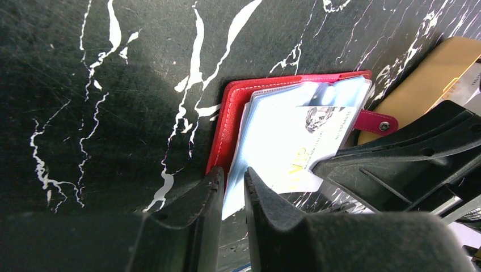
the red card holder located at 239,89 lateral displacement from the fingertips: Right by 0.4 centimetres
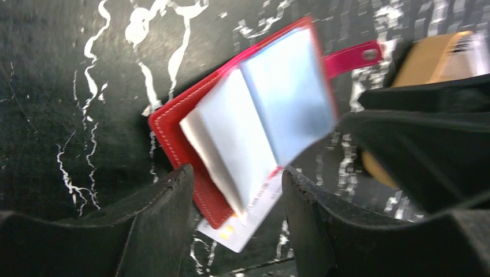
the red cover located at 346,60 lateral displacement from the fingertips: Right by 9.6 centimetres
